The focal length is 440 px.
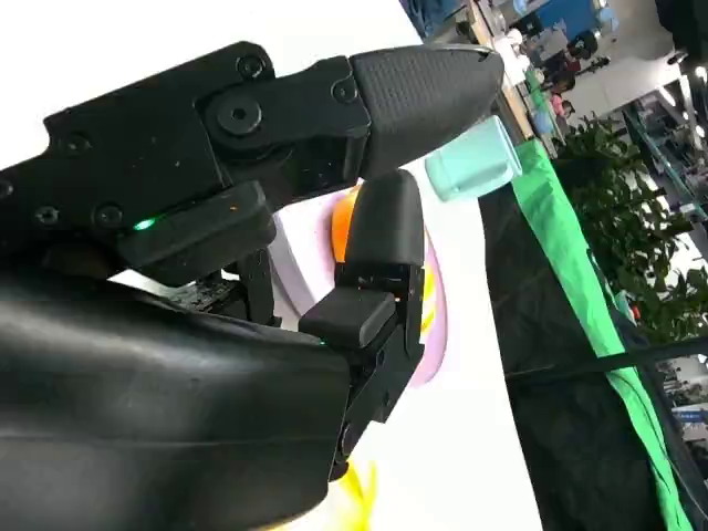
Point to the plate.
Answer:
(438, 336)

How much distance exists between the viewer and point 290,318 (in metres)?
0.257

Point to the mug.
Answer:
(477, 157)

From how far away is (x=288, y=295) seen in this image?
0.259m
